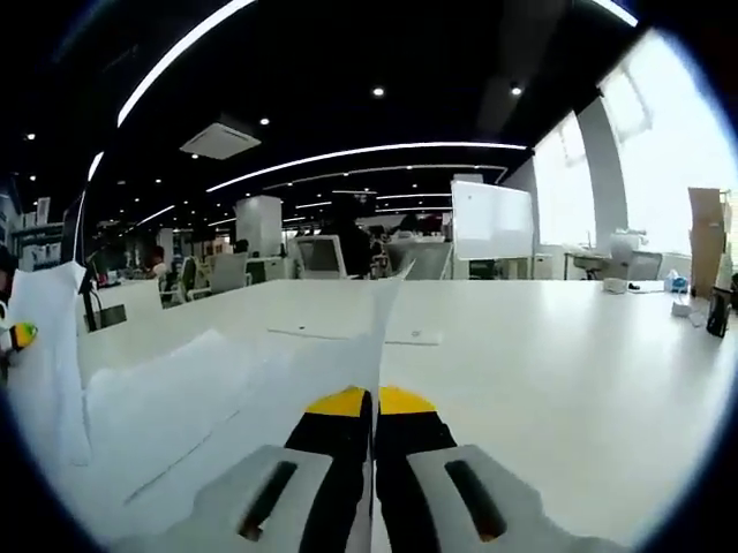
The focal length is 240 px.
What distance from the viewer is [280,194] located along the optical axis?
17.934 ft

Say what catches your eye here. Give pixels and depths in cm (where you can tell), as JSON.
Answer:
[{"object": "thin sheet", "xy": [379, 328]}, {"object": "brown box", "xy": [703, 236]}, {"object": "white table", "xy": [577, 369]}, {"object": "dark bottle", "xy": [721, 309]}, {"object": "small flat sheet", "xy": [413, 336], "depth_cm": 37.1}, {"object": "whiteboard", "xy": [492, 219], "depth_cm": 173.9}]

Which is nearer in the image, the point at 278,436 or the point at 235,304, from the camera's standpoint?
the point at 278,436

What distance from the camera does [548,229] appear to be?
313.9cm

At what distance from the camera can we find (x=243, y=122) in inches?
97.00

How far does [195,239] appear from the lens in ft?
14.151

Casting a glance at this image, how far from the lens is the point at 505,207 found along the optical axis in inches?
68.86

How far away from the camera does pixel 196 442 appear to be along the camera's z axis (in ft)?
0.419

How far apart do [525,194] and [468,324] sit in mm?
2028

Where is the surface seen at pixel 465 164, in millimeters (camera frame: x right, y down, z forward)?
(2138, -2587, 4687)

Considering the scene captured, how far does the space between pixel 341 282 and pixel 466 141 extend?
12.938 ft

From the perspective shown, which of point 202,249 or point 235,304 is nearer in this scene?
point 235,304

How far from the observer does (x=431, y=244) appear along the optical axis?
46.32 inches

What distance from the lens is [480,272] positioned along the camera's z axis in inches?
146.57

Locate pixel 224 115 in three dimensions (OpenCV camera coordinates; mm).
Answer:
(-1817, -2054, 2105)

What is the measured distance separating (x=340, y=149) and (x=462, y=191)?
3.227 meters

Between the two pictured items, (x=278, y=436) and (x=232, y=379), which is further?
(x=232, y=379)

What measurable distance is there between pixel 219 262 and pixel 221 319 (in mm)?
2293
